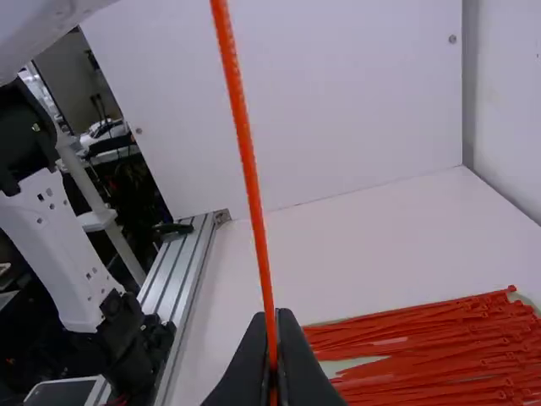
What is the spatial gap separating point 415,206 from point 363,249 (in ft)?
0.587

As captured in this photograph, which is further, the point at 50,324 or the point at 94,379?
the point at 50,324

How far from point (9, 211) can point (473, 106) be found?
2.899 feet

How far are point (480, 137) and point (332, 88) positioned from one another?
14.50 inches

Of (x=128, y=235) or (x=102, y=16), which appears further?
(x=128, y=235)

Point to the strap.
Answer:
(246, 169)

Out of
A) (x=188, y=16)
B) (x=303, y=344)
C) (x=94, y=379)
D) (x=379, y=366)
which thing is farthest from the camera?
(x=188, y=16)

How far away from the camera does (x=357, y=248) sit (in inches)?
26.48

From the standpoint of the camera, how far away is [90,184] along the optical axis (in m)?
1.091

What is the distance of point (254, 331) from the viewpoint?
7.8 cm

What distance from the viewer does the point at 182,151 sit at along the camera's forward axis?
0.813 metres

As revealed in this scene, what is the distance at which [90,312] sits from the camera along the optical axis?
1.238 feet

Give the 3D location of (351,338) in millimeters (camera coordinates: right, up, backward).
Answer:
(120, -199, -498)

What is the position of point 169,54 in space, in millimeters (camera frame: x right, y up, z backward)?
(-218, 325, -703)

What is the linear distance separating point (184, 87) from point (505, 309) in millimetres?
720

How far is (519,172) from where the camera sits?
2.155 feet

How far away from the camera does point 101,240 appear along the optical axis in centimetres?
216.2

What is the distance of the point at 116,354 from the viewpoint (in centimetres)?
41.0
